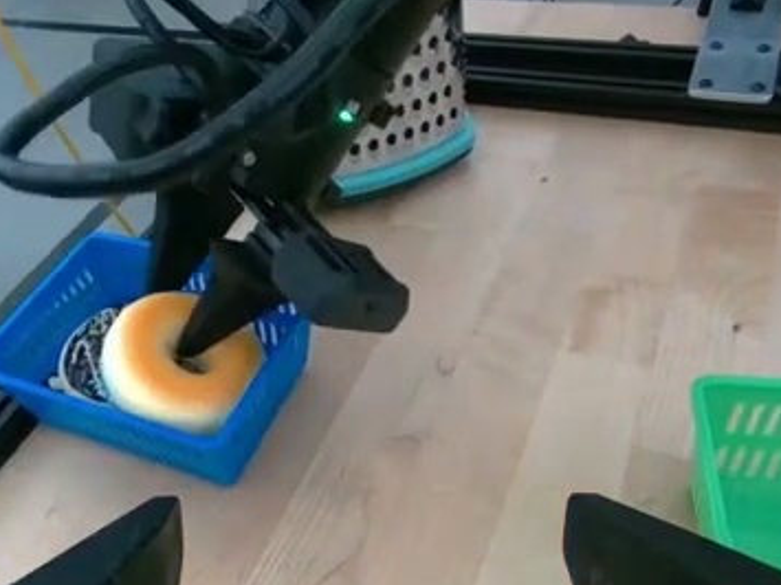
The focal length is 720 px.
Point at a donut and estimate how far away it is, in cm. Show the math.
Location: (177, 394)
Opposite edges: (113, 326), (238, 398)
Size in pixels = √((238 - 113)² + (398 - 326)²) = 144 px
True size ≈ 6.9 cm
Distance from the camera = focal length · true size / size in pixels = 720 · 6.9 / 144 = 34.5 cm
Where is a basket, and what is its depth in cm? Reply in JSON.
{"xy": [93, 280], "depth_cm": 41.8}
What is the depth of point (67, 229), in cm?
202.3
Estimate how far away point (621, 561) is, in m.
0.09
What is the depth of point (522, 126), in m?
0.52
